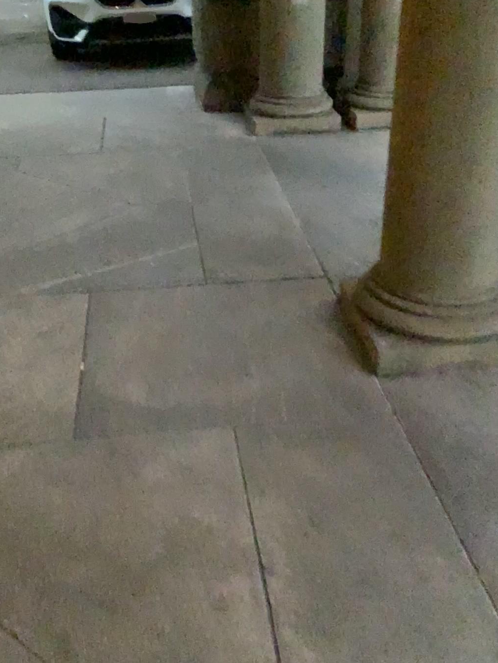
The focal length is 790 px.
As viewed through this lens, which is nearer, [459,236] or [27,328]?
[459,236]

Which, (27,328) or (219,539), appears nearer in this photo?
(219,539)

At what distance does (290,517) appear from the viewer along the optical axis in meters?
2.05

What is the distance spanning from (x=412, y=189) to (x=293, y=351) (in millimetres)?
695

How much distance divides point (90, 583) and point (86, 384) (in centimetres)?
87

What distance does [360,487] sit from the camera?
216 centimetres

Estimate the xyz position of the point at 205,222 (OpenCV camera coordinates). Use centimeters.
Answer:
(-22, -54, 384)

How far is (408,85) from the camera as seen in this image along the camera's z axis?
237cm

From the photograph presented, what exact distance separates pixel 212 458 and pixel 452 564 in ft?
2.36

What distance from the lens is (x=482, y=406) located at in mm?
2501

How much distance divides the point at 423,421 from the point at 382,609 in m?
0.76

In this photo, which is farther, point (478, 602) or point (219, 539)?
point (219, 539)

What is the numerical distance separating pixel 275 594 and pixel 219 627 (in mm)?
156

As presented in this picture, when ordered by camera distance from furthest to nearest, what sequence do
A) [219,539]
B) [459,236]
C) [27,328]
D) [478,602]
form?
[27,328] > [459,236] > [219,539] > [478,602]

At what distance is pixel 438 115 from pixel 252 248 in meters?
1.35

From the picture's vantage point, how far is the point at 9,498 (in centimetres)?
211

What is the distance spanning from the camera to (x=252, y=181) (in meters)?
4.35

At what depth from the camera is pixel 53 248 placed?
358 cm

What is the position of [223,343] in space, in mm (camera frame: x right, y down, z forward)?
(-92, 44, 2833)

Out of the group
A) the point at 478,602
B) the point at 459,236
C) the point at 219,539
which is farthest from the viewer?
the point at 459,236

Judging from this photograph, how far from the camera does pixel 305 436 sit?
2.36m

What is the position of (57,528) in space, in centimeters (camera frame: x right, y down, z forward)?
(-49, 51, 201)

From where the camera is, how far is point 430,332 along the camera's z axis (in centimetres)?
266
